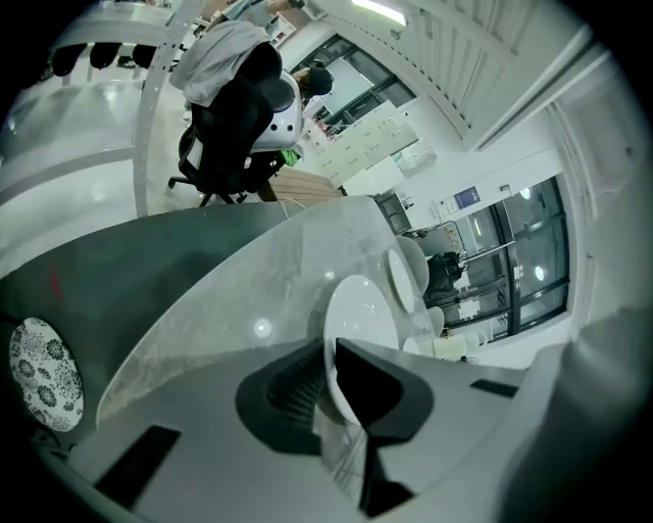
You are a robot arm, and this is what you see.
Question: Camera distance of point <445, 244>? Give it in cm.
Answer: Somewhere near 251.2 cm.

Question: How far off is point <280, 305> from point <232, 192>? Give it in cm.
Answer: It's about 92.4 cm.

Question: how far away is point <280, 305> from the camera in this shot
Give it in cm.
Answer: The depth is 9.7 cm.

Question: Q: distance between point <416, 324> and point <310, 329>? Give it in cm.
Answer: approx 37.7 cm

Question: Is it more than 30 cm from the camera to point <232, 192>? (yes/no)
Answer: yes

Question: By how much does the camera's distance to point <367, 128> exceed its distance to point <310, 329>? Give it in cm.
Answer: 198.7 cm.

